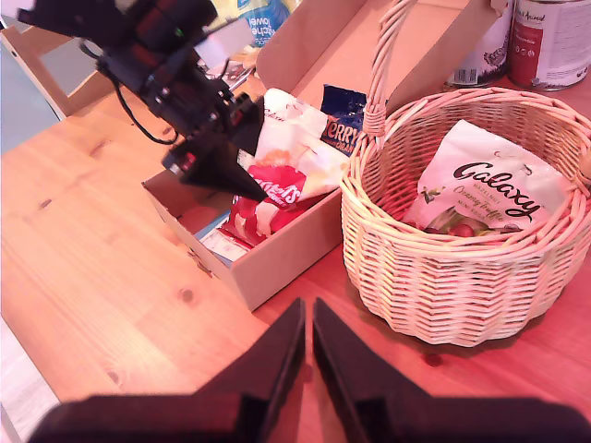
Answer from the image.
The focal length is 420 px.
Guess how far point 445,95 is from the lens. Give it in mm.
about 389 mm
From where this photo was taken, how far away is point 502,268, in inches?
about 10.4 in
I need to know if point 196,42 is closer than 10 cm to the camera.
no
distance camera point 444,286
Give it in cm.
about 28.5 cm
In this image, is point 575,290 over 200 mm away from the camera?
yes
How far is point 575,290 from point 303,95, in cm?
about 39.6 cm
